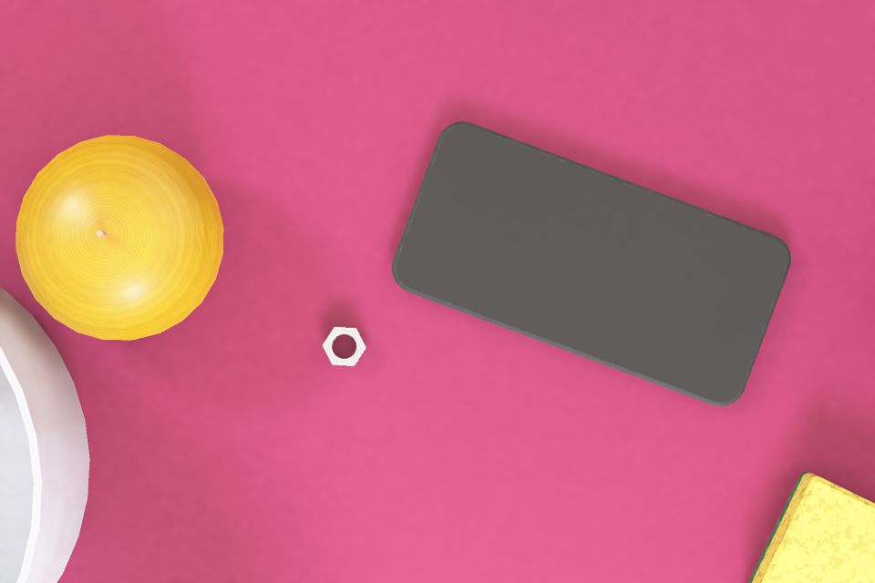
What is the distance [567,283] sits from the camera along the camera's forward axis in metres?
0.839

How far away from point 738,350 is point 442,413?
5.08 inches

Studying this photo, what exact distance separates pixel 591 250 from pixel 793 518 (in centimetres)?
14.1

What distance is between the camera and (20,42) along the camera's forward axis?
2.786 ft

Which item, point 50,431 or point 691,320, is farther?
point 691,320

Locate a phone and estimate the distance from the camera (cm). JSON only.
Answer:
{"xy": [591, 263], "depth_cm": 83.9}

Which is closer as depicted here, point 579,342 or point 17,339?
point 17,339

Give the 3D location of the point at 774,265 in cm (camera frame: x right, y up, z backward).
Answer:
(14.3, 1.1, -83.9)

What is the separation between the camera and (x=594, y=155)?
848 mm

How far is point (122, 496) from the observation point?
2.780ft

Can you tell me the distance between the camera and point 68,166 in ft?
2.570

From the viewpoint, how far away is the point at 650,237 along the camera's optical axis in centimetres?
83.9

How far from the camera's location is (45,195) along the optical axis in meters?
0.781

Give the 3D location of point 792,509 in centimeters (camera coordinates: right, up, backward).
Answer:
(14.9, -9.2, -82.8)

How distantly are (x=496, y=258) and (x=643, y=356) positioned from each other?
0.247 ft

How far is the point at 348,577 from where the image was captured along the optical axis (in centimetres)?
84.7

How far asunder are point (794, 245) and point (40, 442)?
32.9 cm
